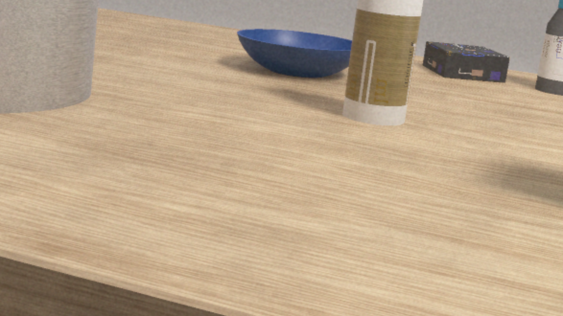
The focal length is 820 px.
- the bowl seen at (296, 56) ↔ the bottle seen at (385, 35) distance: 16.2 cm
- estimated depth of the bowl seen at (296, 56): 75.1 cm
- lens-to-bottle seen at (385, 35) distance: 60.1 cm
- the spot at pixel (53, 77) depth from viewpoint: 54.6 cm
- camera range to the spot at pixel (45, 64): 53.7 cm
